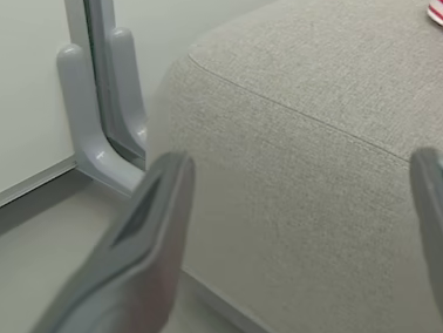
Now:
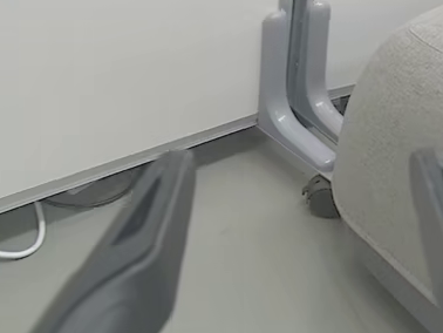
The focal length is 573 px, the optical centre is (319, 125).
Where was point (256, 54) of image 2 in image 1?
[57, 94]
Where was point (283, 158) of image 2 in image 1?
[110, 197]
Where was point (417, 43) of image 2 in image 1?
[194, 68]
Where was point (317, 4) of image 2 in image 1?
[116, 32]
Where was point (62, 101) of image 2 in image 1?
out of view
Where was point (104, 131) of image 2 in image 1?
out of view
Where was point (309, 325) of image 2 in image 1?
out of view
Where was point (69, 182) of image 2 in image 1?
out of view
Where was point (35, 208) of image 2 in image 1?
out of view
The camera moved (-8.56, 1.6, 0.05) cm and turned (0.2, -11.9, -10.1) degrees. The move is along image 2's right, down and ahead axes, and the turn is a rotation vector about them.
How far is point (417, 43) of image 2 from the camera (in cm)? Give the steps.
In image 1: (194, 68)
Lens distortion: small
With the camera's turn undone = (194, 68) rotated by (-0.2, 11.9, 10.1) degrees = (326, 61)
Parallax in x = 326 − 417 = -91 px
Pixels from centre = 326 − 319 = 7 px
Depth = (focal length × move right − pixels from centre × move ahead) / parallax = (573 × (-8.56) − 7 × 0.05) / (-91) = (-4904.88 − 0.35) / (-91) = -4905.23 / (-91) = 53.9 cm
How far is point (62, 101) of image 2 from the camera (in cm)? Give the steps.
In image 1: out of view, so can't triangulate
Depth ≈ 65.3 cm
